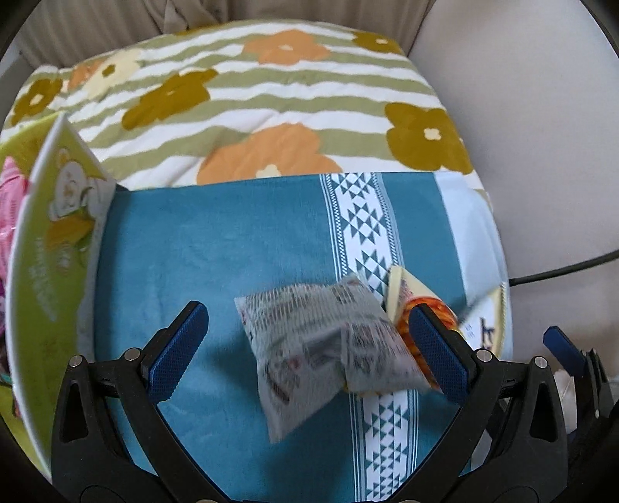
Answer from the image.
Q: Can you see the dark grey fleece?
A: No.
Q: Has the surface at (482, 232) got more than 100 mm of space between it and the camera?
A: Yes.
Q: Do you see a blue cloth anywhere?
A: Yes.
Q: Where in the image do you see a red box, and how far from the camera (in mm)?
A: I'd need a view that shows the red box, and this one doesn't.
Q: Find a silver printed snack packet. Give the pixel, then the depth in mm.
A: (321, 348), 123 mm
Q: please estimate depth for the surface at (420, 399)
In mm, please.
A: Looks like 169 mm.
